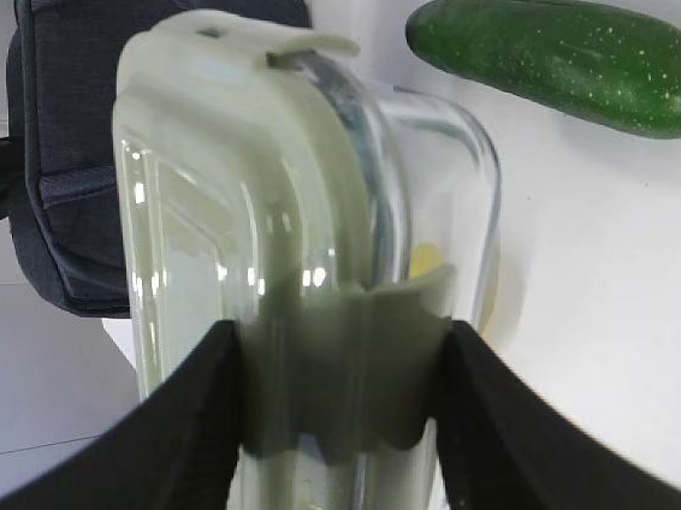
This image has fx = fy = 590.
<question>I need to know which of point <361, 457> and point <58, 231> is farther from the camera. Reply in plain English.</question>
<answer>My answer is point <58, 231>.</answer>
<question>What's the spatial distance between point <58, 231> and point <361, 457> in cm? Reply in plain English.</question>
<answer>~28.7 centimetres</answer>
<question>What's the range from the camera to point <344, 362> in cm? Reply in plain English.</question>
<answer>Depth: 9.2 centimetres.</answer>
<question>Tell me the distance from the viewpoint to point <96, 206>. Answer in cm. Reply in plain English.</question>
<answer>33.4 centimetres from the camera.</answer>
<question>please estimate depth for point <351, 351>
Answer in cm. Reply in plain English.</question>
<answer>Around 9.1 centimetres.</answer>
